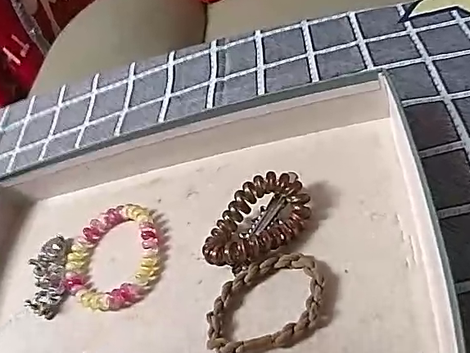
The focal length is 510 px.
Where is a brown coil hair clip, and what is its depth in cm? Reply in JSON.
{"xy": [236, 242], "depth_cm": 25.0}
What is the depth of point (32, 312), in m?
0.287
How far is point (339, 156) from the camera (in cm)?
28.3
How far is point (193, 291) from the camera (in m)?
0.257
